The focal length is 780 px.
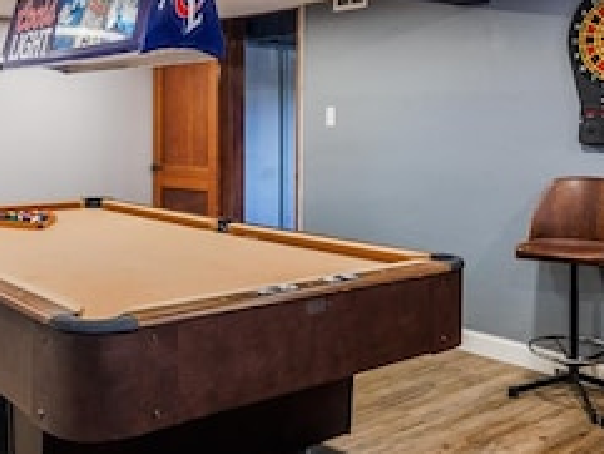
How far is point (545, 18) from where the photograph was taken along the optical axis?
4225mm

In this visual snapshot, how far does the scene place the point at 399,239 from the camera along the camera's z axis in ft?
16.7

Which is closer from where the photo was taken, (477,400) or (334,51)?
(477,400)

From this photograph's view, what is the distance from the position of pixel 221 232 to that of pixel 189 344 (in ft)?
5.79

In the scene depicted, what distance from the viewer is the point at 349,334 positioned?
7.95 ft

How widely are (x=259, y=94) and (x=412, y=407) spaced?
3.64m

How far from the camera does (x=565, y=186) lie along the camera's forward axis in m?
4.13

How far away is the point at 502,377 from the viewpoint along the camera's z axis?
437cm

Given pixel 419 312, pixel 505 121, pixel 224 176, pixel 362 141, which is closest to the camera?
pixel 419 312

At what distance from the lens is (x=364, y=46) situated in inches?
204

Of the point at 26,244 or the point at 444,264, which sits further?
the point at 26,244

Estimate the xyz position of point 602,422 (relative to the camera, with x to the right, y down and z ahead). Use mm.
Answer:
(1337, 856, 3701)

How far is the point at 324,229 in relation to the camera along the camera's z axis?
5614mm

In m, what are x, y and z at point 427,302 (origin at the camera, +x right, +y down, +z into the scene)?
(0.41, 0.24, 2.65)

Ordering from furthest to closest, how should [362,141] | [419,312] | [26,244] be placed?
[362,141]
[26,244]
[419,312]

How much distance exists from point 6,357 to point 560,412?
268cm

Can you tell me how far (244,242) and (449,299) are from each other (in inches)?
43.3

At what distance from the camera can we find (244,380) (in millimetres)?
2175

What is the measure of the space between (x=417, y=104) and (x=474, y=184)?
2.07 ft

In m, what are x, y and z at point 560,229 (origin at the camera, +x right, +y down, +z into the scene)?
(1.31, 0.00, 4.09)

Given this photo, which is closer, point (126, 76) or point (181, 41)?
point (181, 41)

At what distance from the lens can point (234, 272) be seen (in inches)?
110

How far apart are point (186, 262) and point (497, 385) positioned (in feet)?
6.60
